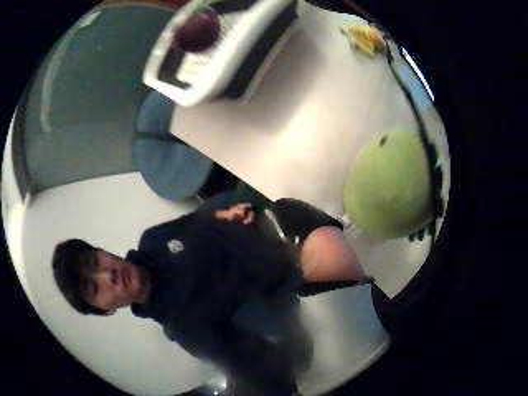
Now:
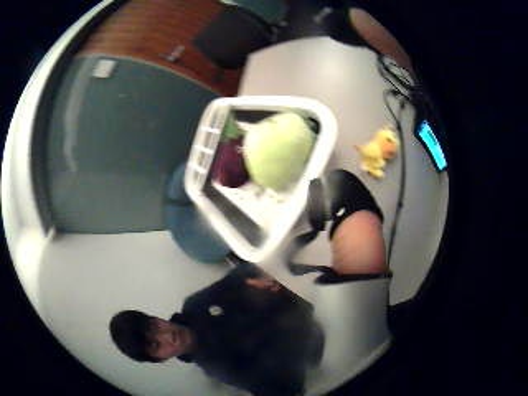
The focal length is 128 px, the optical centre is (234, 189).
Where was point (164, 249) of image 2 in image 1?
[136, 193]
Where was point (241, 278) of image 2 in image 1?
[210, 211]
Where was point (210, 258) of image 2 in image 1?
[181, 196]
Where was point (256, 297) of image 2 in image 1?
[227, 230]
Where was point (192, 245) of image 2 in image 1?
[163, 183]
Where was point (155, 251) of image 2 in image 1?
[126, 194]
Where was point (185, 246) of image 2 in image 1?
[156, 185]
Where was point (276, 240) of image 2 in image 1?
[232, 45]
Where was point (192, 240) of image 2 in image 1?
[163, 178]
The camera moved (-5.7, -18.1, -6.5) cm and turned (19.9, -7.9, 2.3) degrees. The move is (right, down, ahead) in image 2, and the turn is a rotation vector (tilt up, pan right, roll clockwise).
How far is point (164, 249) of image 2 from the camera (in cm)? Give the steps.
Same point in image 1: (136, 193)
Lens distortion: too large to triangulate
Estimated depth ≈ 104.6 cm
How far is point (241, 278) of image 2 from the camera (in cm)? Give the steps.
Same point in image 1: (210, 211)
Lens distortion: too large to triangulate
Estimated depth ≈ 62.4 cm
